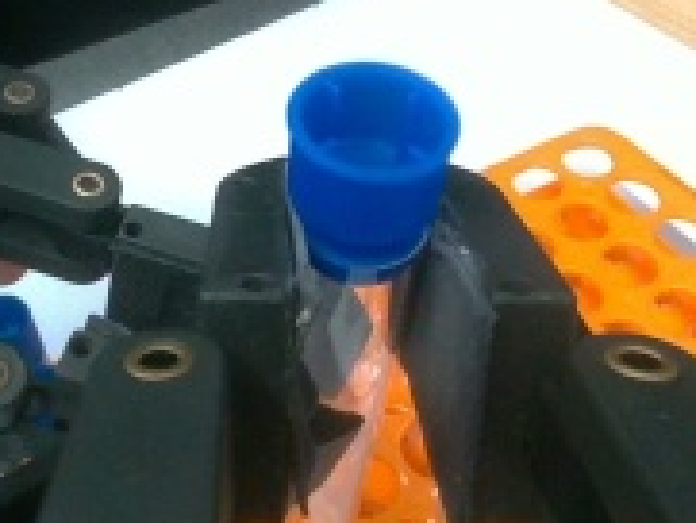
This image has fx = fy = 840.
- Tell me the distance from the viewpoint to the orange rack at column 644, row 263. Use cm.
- Depth: 28.4cm.
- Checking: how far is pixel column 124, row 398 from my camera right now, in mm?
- Looks like 62mm.
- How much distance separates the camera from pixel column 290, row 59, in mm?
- Its depth is about 441mm.
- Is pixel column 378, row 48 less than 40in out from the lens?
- Yes
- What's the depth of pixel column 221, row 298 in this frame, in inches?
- It's 2.9in away.
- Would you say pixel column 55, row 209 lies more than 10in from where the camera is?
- No
